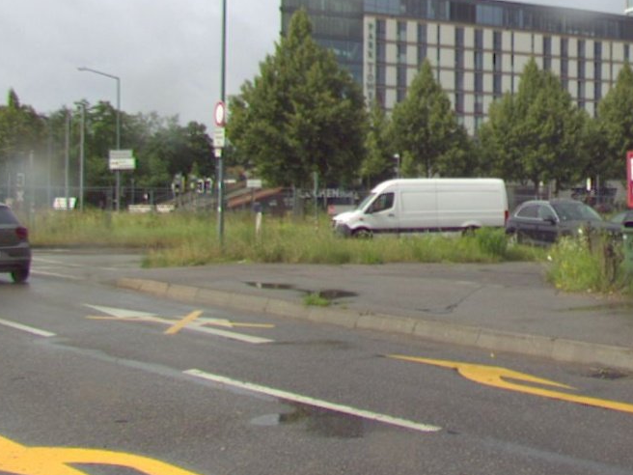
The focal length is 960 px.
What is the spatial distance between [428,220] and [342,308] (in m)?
24.7

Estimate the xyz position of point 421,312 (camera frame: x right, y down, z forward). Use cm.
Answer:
(129, 89, 1182)

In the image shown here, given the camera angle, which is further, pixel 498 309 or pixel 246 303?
pixel 246 303

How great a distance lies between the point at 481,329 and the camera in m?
10.1

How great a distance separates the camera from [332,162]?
68353mm

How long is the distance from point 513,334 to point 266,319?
13.6ft

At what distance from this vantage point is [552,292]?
14737 mm

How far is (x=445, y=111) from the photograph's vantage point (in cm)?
7390

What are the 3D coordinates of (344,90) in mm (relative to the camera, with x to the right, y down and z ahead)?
(2105, -10460, 70665)

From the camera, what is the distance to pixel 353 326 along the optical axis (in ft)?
37.4

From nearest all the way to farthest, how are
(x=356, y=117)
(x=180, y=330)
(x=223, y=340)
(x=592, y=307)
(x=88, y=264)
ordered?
1. (x=223, y=340)
2. (x=180, y=330)
3. (x=592, y=307)
4. (x=88, y=264)
5. (x=356, y=117)

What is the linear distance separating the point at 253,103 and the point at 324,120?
5.26m

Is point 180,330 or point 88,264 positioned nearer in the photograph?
point 180,330

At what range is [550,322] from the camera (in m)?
10.6

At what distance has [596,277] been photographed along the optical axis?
1411 cm

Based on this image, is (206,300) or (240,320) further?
(206,300)

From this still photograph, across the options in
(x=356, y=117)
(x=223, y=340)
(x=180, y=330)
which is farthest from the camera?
(x=356, y=117)

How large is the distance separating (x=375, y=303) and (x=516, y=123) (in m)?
65.4

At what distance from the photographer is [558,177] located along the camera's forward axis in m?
75.5

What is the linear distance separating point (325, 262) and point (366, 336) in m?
11.5

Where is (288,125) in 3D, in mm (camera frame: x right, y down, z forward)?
(-1681, -7264, 65164)

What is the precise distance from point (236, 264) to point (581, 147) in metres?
58.0

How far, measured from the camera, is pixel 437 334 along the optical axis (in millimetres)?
10361
